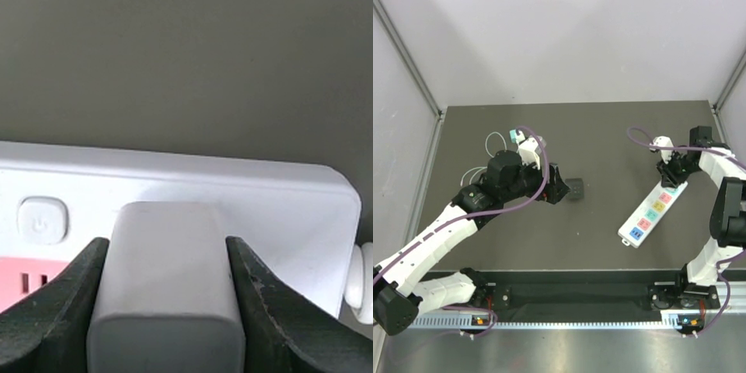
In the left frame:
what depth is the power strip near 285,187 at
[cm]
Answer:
16.4 cm
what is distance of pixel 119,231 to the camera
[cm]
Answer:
13.4 cm
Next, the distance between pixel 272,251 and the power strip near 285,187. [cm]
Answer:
2.1 cm
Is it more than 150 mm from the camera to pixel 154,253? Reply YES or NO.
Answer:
NO
